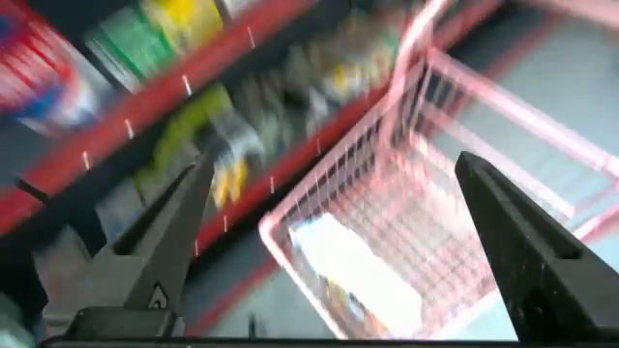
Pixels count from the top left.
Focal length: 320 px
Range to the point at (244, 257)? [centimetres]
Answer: 119.8
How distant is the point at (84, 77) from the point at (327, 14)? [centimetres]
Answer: 75.8
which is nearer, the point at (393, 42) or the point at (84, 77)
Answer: point at (84, 77)
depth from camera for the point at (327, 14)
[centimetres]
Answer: 100.7
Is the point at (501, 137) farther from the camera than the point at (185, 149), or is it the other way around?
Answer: point at (501, 137)
